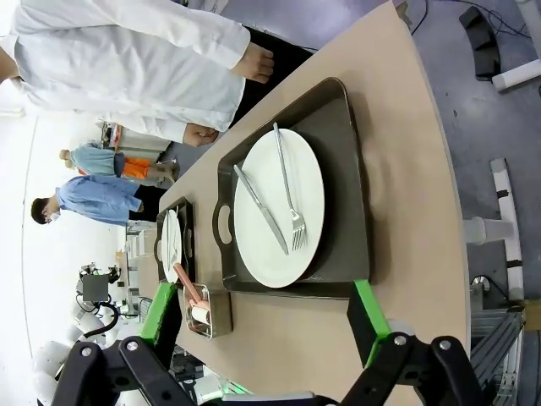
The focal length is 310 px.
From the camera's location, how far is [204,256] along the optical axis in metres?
0.803

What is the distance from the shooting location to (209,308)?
617 millimetres

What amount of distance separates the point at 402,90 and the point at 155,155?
14.451ft

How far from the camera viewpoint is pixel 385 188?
34.2 cm

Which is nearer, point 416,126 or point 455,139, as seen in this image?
point 416,126

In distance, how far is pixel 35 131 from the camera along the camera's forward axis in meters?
3.751

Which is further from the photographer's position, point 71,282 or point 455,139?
point 71,282

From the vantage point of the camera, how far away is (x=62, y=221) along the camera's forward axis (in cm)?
396.8

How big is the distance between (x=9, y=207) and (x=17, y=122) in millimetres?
1365

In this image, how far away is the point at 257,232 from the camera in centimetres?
55.5

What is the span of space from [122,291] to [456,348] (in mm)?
4612

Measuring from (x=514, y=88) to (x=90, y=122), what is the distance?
5455 millimetres

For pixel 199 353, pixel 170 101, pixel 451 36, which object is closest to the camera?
pixel 170 101

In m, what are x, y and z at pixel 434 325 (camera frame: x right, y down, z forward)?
(0.171, 0.124, 0.276)

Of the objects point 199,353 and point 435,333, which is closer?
point 435,333

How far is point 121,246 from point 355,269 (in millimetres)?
4970

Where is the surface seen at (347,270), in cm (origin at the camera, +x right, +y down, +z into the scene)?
(9.8, 8.1, 38.4)

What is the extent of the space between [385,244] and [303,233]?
14.0cm

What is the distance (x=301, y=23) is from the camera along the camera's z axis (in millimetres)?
1753

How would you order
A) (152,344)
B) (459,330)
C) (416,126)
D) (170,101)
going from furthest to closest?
1. (170,101)
2. (416,126)
3. (459,330)
4. (152,344)

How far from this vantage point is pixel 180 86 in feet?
2.212

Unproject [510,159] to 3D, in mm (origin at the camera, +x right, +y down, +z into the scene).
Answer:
(831, -169, 832)

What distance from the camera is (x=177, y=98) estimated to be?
2.275ft
